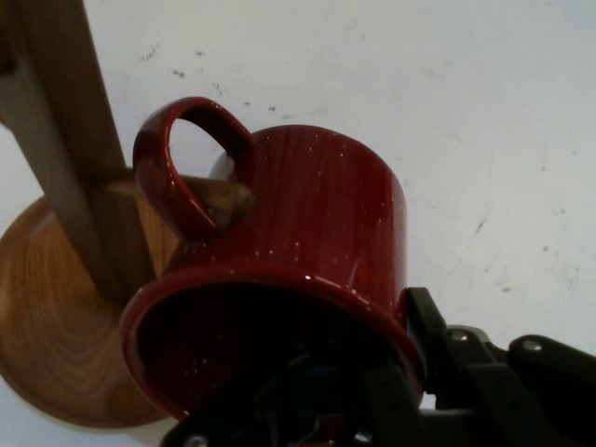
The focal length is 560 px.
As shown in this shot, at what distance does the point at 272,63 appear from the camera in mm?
431

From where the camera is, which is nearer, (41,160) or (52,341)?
(41,160)

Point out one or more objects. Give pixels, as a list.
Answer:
- short low peg (218,194)

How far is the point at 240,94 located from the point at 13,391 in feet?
0.791

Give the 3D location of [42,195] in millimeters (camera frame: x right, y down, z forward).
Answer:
(-161, -17, 356)

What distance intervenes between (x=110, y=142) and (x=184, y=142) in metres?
0.201

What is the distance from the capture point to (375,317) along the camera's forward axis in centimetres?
13.9

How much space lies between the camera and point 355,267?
0.477 feet

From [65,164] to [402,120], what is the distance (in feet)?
0.930

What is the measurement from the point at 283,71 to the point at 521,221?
20.4 centimetres

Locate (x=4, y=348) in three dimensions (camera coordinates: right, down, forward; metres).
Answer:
(-0.153, 0.066, 0.296)

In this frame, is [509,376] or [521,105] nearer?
[509,376]

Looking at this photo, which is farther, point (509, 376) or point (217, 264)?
point (217, 264)

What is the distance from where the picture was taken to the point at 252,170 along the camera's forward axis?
7.01 inches

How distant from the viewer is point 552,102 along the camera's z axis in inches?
17.31

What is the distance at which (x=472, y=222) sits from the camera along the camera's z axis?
38.0 centimetres

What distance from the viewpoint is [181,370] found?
18.9cm

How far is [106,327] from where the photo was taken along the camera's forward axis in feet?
1.023
